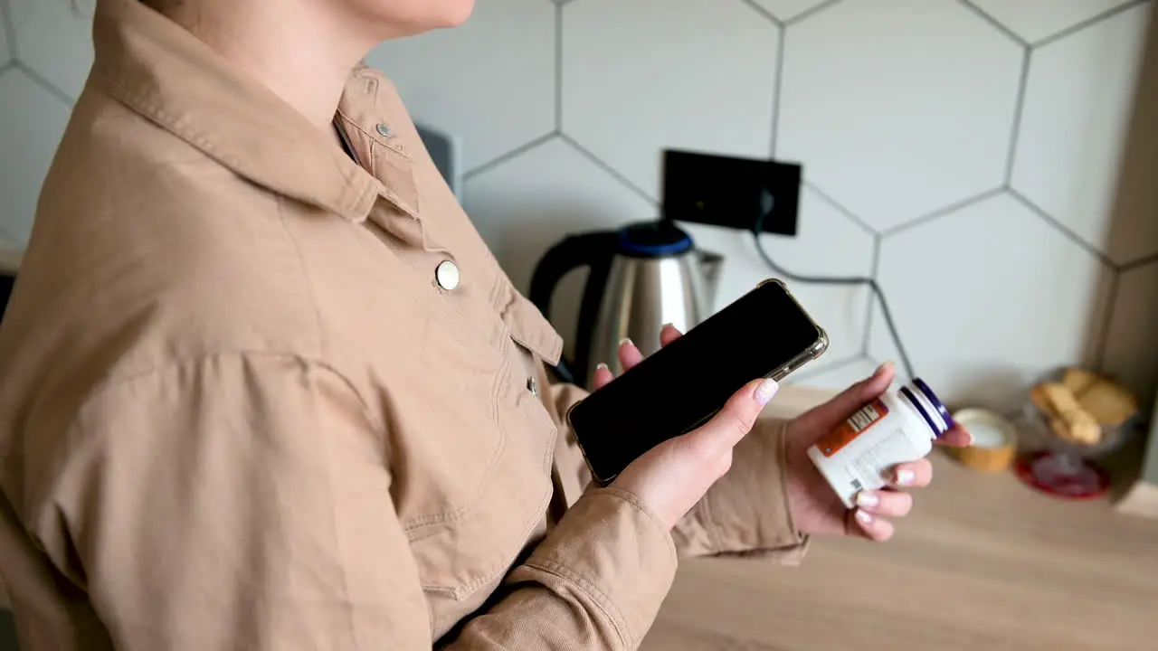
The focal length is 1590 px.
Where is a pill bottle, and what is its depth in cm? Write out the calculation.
Pixel: (880, 439)
Edges: (825, 477), (939, 400)
Apparent span = √((939 - 825)² + (477 - 400)²) = 138 px
Actual span ≈ 9.3 cm
Distance = focal length · actual span / apparent span = 1590 · 9.3 / 138 = 107.2 cm
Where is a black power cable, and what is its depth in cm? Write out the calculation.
Pixel: (838, 281)
Edges: (752, 231), (916, 375)
Apparent span = √((916 - 752)² + (375 - 231)²) = 218 px
Actual span ≈ 18.7 cm
Distance = focal length · actual span / apparent span = 1590 · 18.7 / 218 = 136.4 cm
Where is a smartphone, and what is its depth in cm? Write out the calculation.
Pixel: (695, 377)
Edges: (582, 448), (803, 309)
Apparent span = √((803 - 582)² + (448 - 309)²) = 261 px
Actual span ≈ 17.2 cm
Distance = focal length · actual span / apparent span = 1590 · 17.2 / 261 = 104.8 cm
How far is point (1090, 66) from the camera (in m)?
1.21
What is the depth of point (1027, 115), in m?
1.24
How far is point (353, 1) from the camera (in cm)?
85.7
